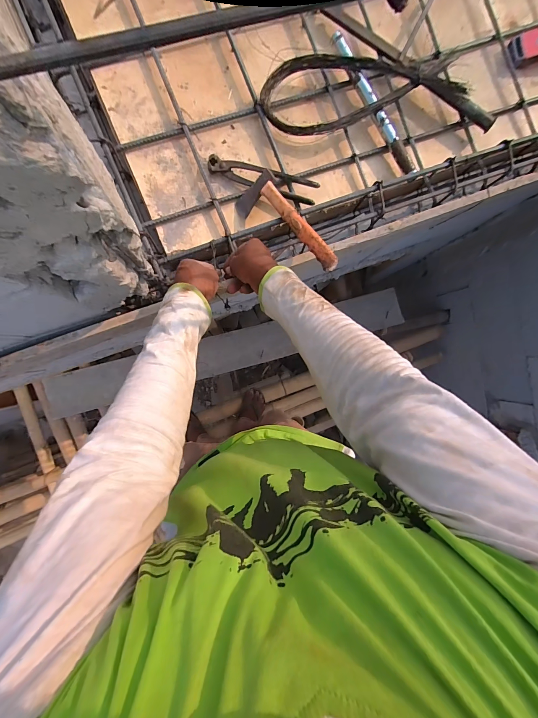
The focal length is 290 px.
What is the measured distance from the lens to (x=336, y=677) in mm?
121

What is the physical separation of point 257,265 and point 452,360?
56.94 inches

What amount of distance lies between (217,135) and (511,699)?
80.3 cm

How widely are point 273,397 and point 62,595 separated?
1182 millimetres

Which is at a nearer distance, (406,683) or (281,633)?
(406,683)

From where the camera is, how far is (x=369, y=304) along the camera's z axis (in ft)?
4.465

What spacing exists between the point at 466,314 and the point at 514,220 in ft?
1.475

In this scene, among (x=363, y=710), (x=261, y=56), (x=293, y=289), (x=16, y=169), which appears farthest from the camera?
(x=261, y=56)

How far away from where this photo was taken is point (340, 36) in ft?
1.965

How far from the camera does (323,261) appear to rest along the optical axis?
0.487m

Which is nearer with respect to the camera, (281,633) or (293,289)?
(281,633)

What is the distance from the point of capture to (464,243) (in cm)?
127.6

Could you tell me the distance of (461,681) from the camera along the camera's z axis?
11.8 cm

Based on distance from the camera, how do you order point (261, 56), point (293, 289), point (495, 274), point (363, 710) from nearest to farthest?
1. point (363, 710)
2. point (293, 289)
3. point (261, 56)
4. point (495, 274)

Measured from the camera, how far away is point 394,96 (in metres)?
0.602

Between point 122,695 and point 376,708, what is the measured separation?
4.26 inches

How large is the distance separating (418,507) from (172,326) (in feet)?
1.040

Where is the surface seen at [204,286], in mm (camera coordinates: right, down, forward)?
(-96, -107, 430)

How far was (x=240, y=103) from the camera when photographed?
0.614m

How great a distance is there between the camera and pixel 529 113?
679mm

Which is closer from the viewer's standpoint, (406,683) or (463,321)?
(406,683)

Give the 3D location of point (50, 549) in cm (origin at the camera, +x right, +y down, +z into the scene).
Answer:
(-15.3, 13.3, 20.3)

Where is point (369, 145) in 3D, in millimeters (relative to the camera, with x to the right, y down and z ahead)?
(228, -482, 657)
